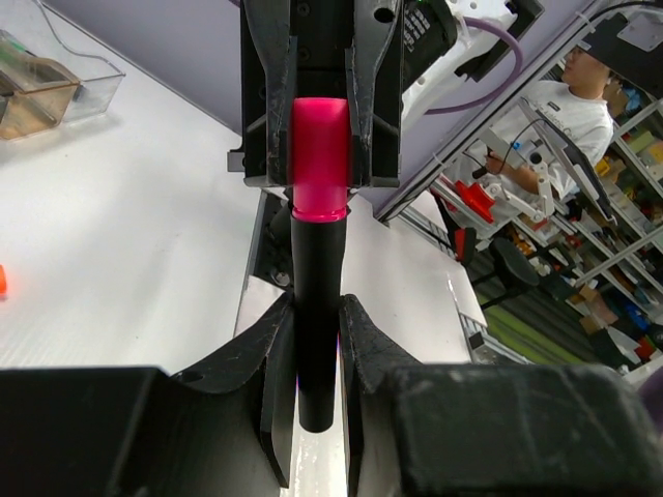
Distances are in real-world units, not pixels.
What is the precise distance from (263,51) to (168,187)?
43.6 cm

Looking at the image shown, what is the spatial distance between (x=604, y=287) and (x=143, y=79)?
581.6 cm

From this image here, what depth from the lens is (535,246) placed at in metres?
4.249

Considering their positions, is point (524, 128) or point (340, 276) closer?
point (340, 276)

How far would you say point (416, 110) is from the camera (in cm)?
46.9

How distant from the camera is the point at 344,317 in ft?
0.372

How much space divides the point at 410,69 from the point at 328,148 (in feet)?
0.589

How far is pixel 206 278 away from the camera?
479 millimetres

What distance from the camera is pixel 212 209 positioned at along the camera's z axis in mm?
567

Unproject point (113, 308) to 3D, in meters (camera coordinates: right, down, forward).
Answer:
(-0.208, 0.051, 0.379)

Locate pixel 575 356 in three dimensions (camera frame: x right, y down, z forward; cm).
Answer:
(252.3, 107.2, 420.7)

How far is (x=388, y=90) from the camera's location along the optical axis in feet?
0.499

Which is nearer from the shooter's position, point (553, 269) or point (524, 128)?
point (524, 128)

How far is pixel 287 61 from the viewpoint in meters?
0.142

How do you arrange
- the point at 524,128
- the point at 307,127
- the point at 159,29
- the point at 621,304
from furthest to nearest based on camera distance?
the point at 621,304
the point at 524,128
the point at 159,29
the point at 307,127

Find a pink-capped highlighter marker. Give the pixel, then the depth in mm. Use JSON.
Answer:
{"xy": [315, 259], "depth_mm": 119}

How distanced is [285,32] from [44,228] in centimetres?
35.4

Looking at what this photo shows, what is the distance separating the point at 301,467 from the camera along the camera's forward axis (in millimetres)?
400
